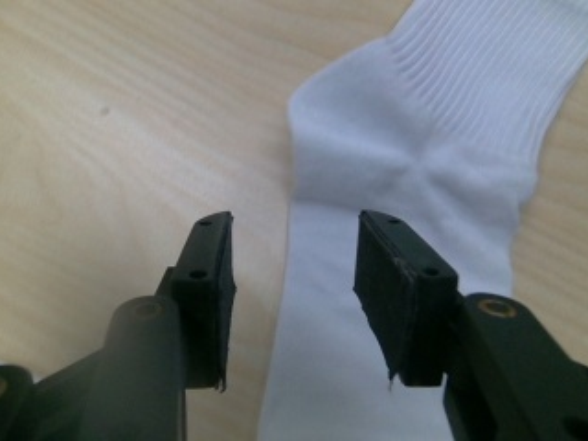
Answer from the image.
Distance of the spot at x=361, y=326 relative to the spot at x=177, y=201? I need it in centimeters.
It comes to 8.2 centimetres.
Distance of the spot at x=283, y=327 relative to the spot at x=407, y=186? I need it in centimeters.
It comes to 7.1 centimetres.
Distance of the spot at x=65, y=83 relative to the spot at x=524, y=72? I need it in centimeters.
It comes to 18.9 centimetres.
Which has the larger distance to the camera, the spot at x=524, y=72 or the spot at x=361, y=326?
The spot at x=524, y=72 sits farther back.
If I'm looking through this camera, how far away is the spot at x=407, y=186? I need it in centimeters.
It's roughly 15.8 centimetres from the lens.
